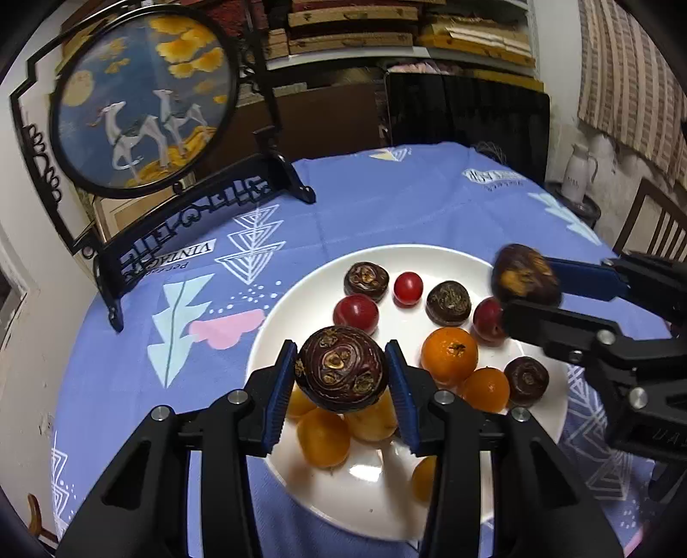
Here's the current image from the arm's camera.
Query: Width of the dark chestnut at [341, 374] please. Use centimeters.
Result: 4.0
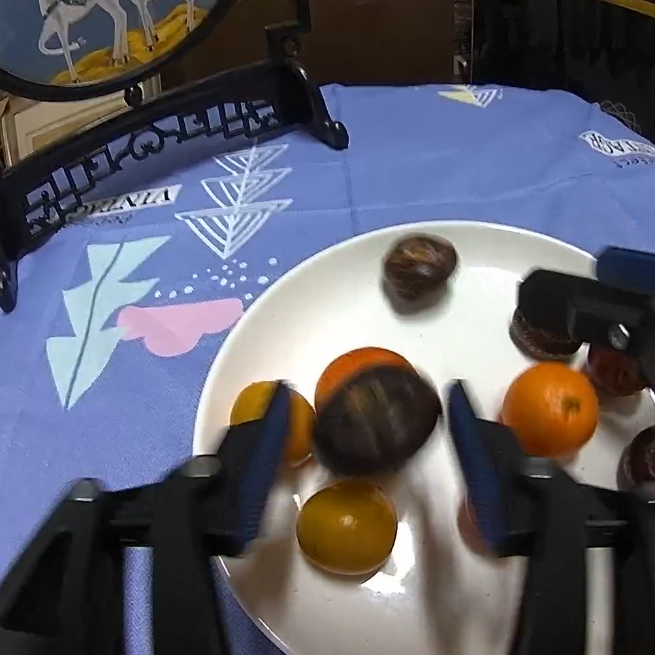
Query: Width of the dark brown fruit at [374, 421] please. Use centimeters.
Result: 3.8
